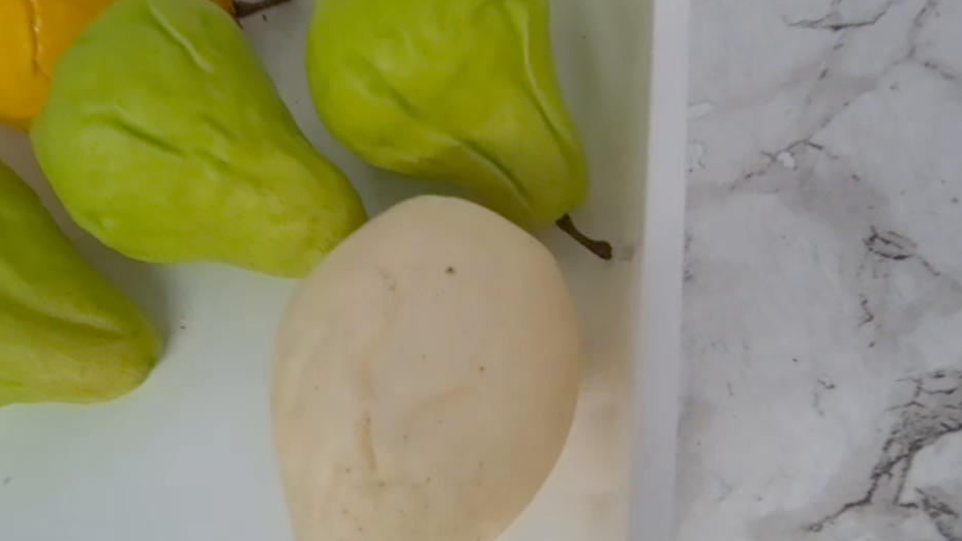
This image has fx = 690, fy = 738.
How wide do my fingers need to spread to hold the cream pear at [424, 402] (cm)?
Approximately 7.8 cm.
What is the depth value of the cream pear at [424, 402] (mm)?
It's 142 mm away.
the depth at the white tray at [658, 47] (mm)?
It's roughly 147 mm from the lens.
